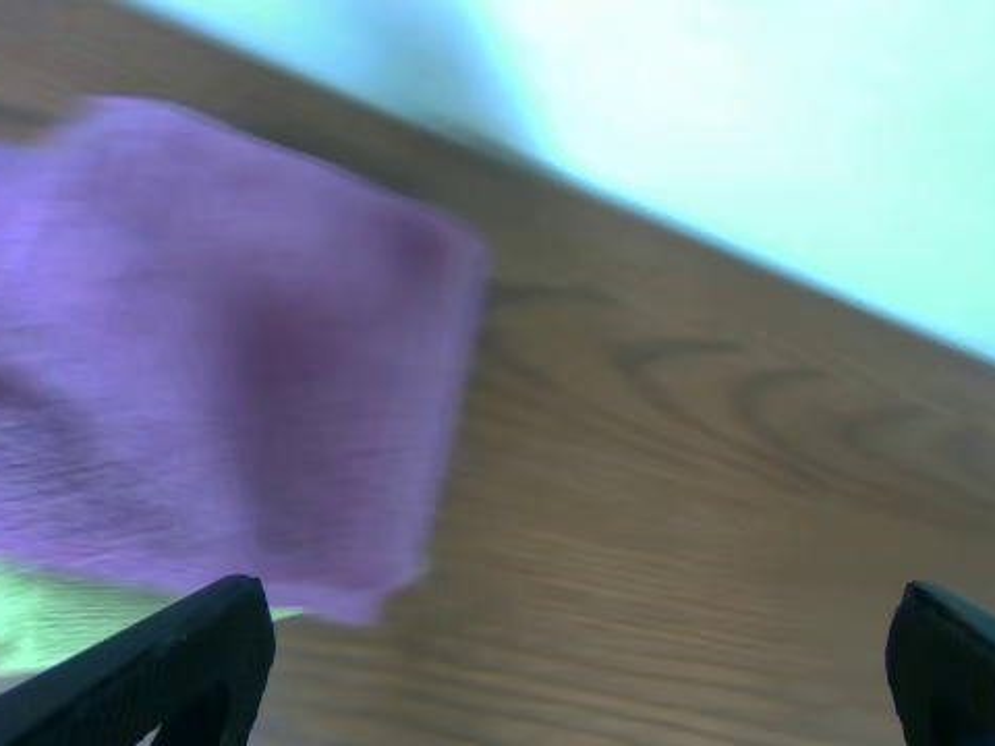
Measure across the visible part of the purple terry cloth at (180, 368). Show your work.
Actual size ≈ 14.0 cm
Edge pixels: (141, 583), (224, 127)
Size in the image = √((224 − 141)² + (583 − 127)²) = 463 px
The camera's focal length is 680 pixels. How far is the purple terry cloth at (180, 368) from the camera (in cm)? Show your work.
Depth = focal length × actual size ÷ size in the image = 680 × 14.0 ÷ 463 = 20.6 cm
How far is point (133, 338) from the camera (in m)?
0.188
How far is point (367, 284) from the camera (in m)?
0.217
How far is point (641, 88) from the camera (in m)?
0.385
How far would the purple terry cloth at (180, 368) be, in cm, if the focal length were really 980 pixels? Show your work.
Depth = focal length × actual size ÷ size in the image = 980 × 14.0 ÷ 463 = 29.6 cm
